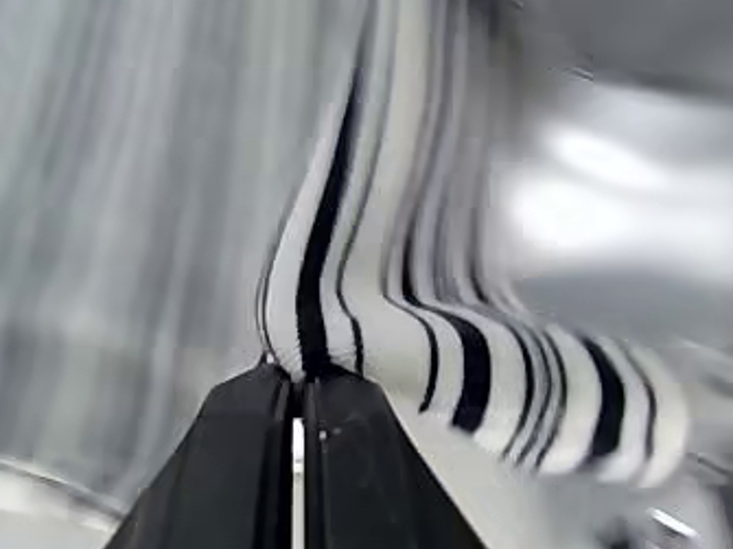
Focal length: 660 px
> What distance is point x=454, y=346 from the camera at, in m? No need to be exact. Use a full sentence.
From where the picture was taken, point x=454, y=346 is about 0.10 metres away.
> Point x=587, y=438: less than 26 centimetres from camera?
yes
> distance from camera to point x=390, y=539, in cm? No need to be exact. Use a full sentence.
Point x=390, y=539 has a depth from the camera of 6 centimetres.
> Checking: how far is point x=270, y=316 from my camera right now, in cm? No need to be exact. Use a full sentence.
Seen from the camera, point x=270, y=316 lies at a depth of 9 centimetres.
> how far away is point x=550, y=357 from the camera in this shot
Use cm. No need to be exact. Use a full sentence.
From the viewpoint of this photo, point x=550, y=357 is 11 centimetres away.
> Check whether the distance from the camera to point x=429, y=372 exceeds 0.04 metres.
yes
